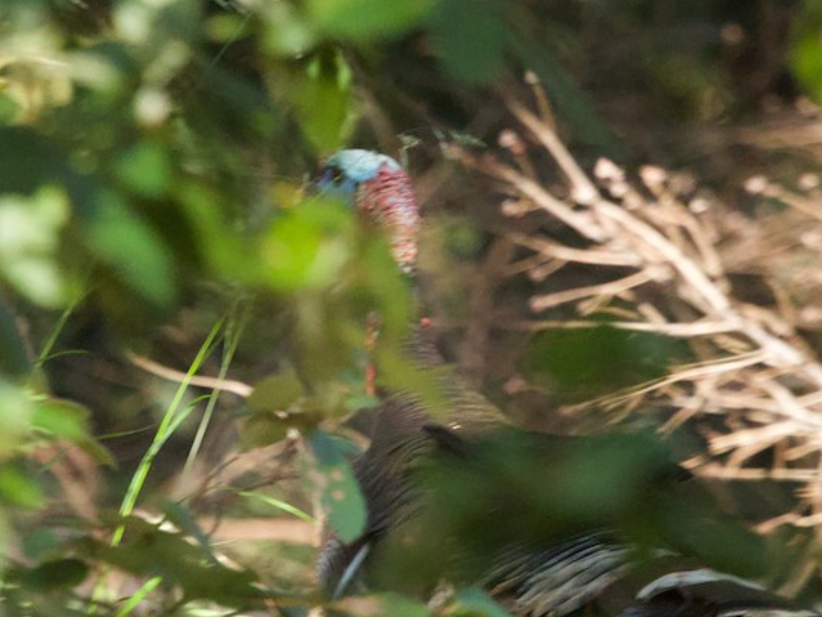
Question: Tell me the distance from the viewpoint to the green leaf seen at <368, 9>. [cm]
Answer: Its depth is about 146.2 centimeters.

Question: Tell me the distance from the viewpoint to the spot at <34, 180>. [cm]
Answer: Its depth is about 151.0 centimeters.

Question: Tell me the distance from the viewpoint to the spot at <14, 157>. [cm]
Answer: Its depth is about 151.3 centimeters.

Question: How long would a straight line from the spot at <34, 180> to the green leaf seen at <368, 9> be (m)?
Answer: Just about 0.220 meters.

